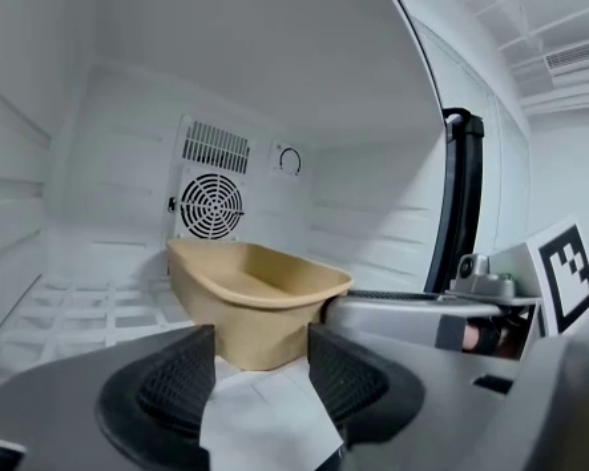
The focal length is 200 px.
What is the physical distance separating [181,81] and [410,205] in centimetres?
30.8

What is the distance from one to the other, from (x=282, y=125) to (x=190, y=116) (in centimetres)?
13.4

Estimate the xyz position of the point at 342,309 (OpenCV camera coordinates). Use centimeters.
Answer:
(2.7, 4.1, 11.0)

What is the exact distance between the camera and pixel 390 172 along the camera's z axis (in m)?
0.260

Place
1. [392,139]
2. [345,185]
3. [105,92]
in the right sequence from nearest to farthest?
[105,92], [392,139], [345,185]

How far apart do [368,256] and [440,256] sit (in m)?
0.093

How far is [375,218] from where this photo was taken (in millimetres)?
273

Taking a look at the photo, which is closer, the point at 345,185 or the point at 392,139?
the point at 392,139

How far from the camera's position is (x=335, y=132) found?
0.894 ft

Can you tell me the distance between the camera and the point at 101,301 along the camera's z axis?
11.0cm

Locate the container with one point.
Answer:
(254, 292)

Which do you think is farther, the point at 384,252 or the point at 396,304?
the point at 384,252

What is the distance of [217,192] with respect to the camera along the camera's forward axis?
22.2 centimetres

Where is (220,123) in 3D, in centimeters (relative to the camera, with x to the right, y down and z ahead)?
(-8.8, -14.1, 21.5)

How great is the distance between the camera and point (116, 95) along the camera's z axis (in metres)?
0.124

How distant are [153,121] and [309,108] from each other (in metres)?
0.181

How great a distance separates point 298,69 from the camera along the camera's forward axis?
0.500ft

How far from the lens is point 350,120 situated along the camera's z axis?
0.234 metres
